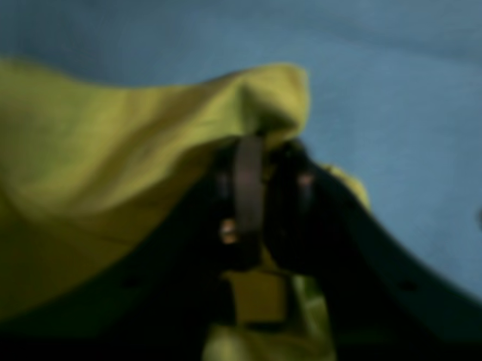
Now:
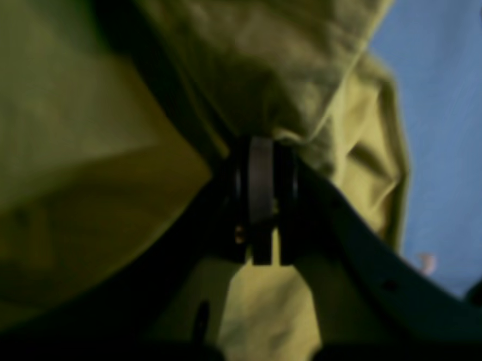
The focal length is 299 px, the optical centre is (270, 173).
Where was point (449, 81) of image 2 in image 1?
hidden
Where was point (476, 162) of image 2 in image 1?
out of view
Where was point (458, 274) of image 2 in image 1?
out of view
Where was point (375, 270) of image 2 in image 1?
on the gripper
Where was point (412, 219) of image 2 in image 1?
out of view
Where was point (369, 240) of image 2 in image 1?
on the gripper
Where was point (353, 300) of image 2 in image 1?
on the gripper
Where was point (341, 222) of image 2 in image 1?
on the gripper
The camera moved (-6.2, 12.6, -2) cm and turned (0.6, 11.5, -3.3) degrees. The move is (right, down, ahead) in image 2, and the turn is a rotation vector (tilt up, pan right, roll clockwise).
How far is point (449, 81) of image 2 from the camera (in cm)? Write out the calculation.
In image 1: hidden, so can't triangulate
Estimated depth ≈ 17.9 cm
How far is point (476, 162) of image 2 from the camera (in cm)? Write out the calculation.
In image 1: out of view, so can't triangulate
Estimated depth ≈ 19.1 cm
